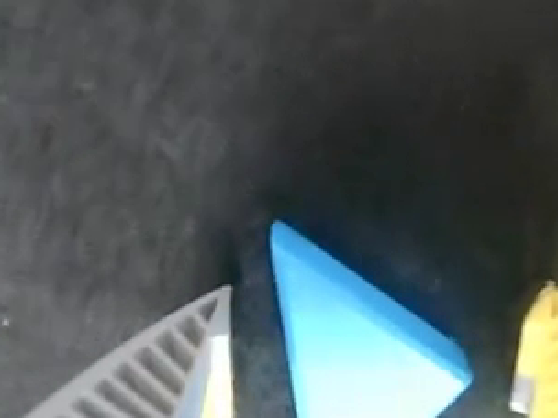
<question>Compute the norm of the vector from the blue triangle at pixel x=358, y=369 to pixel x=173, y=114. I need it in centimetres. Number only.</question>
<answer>3.9</answer>
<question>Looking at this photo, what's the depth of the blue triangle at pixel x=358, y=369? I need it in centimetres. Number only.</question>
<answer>10.5</answer>
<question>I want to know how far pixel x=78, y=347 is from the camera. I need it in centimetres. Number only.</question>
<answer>11.4</answer>
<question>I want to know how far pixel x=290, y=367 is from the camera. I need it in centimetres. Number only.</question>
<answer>10.7</answer>
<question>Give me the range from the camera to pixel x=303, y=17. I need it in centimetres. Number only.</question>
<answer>9.3</answer>
